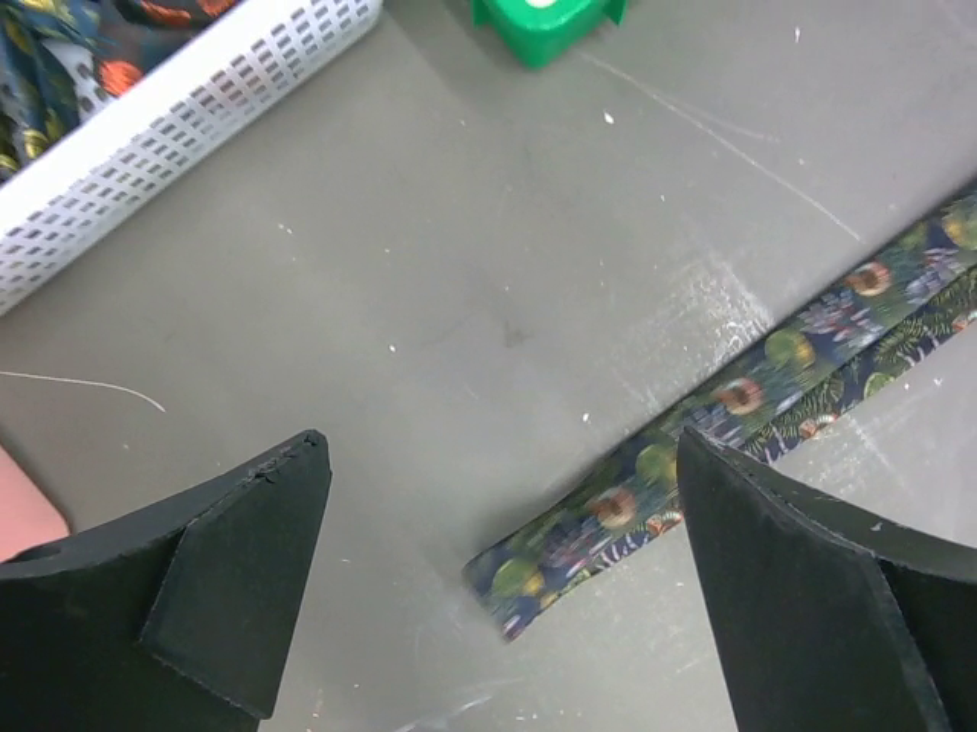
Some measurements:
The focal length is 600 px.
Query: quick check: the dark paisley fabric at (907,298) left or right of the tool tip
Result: Right, that's it.
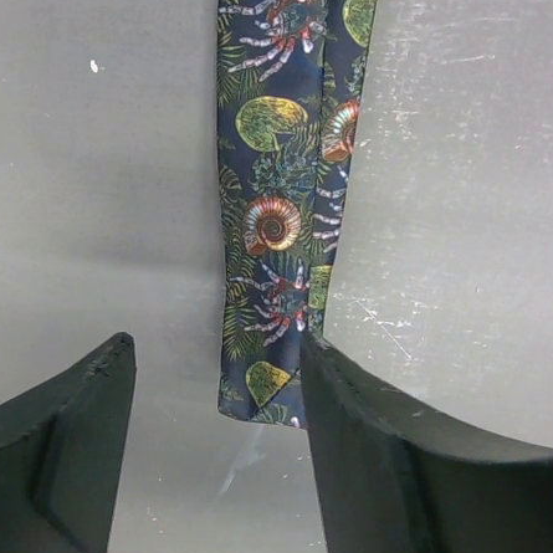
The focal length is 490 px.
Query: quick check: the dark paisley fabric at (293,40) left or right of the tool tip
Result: Right, that's it.
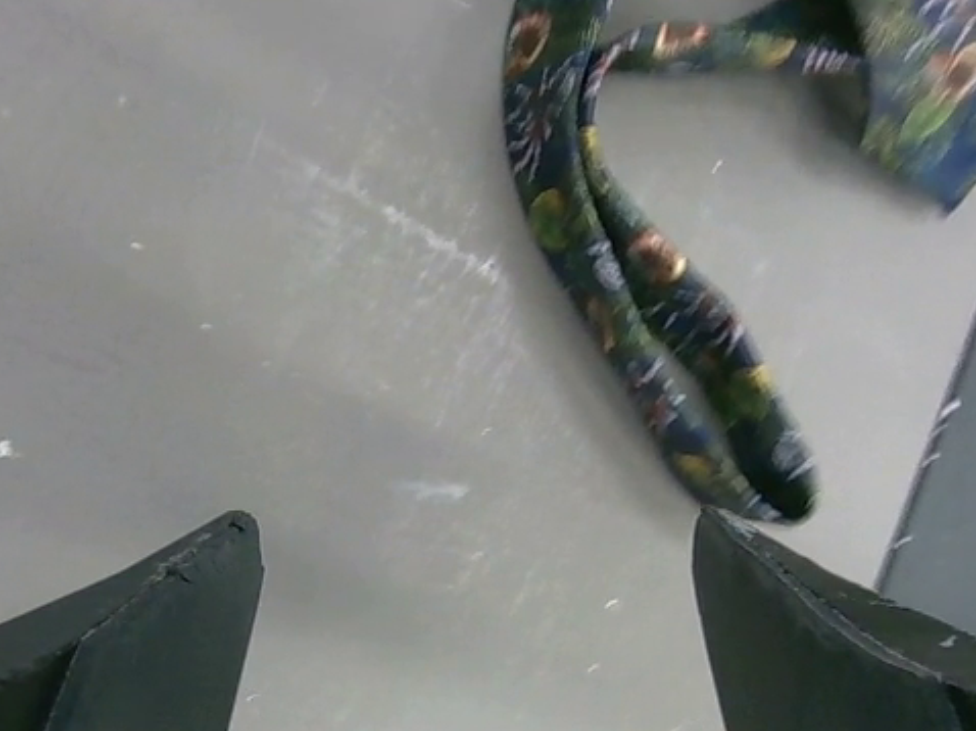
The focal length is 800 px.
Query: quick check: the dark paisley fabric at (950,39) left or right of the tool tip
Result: Right, that's it.
